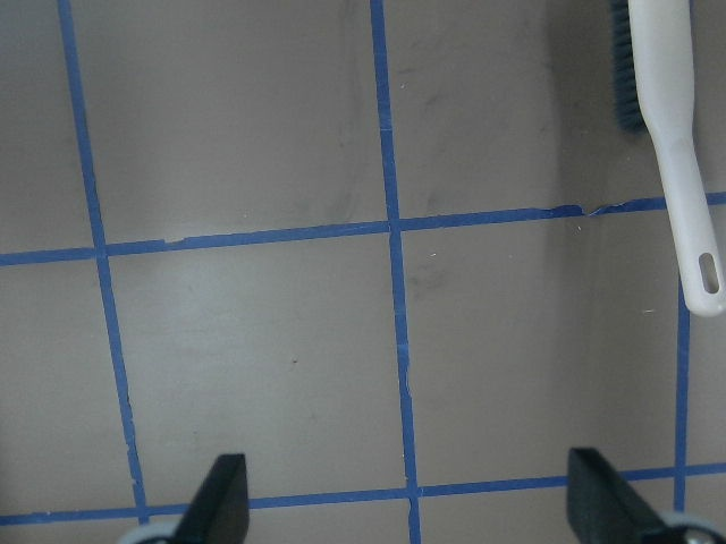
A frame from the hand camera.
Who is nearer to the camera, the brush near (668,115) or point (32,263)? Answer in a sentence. I'd say the brush near (668,115).
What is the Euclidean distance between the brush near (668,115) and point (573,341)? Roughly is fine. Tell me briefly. Somewhere around 192 mm.
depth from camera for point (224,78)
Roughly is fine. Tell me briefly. 414 mm, roughly.
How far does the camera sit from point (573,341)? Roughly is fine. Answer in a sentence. It's roughly 447 mm from the lens.
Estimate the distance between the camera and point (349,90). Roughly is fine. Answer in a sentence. I'd estimate 415 mm.
